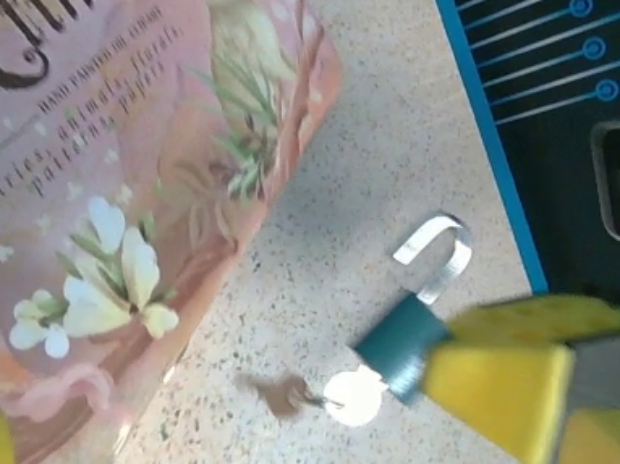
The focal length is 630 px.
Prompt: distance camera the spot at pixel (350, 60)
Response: 15.4in

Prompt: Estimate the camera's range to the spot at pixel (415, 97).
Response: 17.8in

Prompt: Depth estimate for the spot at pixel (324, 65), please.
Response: 8.1in

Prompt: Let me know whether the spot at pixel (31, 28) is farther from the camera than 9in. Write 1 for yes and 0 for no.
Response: 0

